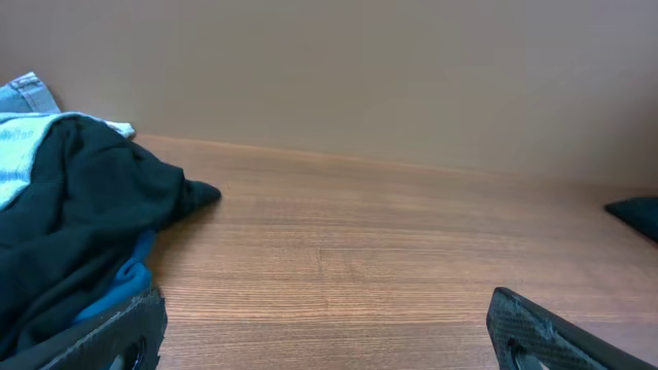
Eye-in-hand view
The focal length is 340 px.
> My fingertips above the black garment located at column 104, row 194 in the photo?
no
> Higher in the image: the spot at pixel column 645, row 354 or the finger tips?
the finger tips
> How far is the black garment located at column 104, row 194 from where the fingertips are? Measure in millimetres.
286
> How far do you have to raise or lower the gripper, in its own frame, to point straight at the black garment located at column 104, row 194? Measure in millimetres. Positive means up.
-66
